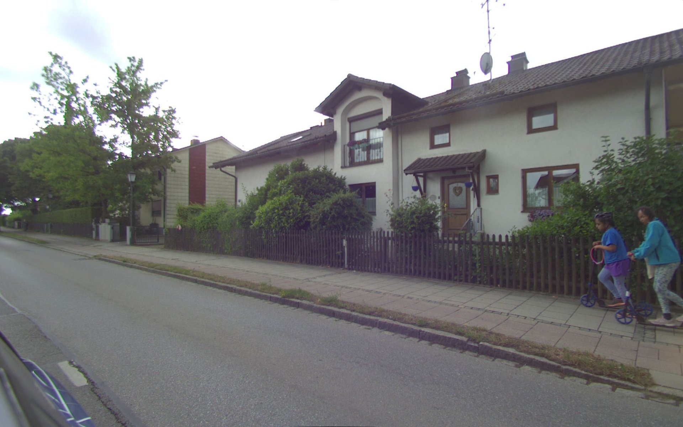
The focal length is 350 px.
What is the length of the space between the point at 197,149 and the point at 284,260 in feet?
75.4

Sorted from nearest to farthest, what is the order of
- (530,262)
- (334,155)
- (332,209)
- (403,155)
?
1. (530,262)
2. (332,209)
3. (403,155)
4. (334,155)

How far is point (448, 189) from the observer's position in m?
12.3

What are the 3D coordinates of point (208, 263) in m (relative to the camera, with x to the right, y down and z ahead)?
(-4.17, 1.62, 11.58)

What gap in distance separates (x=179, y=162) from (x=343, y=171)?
16.3 m

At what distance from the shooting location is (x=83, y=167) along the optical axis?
73.4ft

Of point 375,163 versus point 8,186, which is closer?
point 375,163

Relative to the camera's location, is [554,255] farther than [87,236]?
No

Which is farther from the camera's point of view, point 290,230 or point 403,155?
point 403,155

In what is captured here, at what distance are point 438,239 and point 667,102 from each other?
6593 millimetres

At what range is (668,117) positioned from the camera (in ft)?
27.8

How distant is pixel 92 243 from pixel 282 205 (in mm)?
19189

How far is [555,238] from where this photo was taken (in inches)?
249

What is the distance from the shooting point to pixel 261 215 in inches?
473

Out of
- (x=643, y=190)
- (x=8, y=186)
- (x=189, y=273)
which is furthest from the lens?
(x=8, y=186)

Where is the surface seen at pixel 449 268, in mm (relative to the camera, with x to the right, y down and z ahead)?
(2515, 1197, 7856)

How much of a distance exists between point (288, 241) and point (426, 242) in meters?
4.68

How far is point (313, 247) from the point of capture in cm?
1095

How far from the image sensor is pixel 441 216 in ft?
27.4

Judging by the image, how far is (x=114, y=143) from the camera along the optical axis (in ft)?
80.1

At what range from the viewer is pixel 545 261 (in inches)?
265

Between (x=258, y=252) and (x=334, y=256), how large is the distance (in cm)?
340

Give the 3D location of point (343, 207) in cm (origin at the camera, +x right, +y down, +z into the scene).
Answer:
(21, -14, 1028)
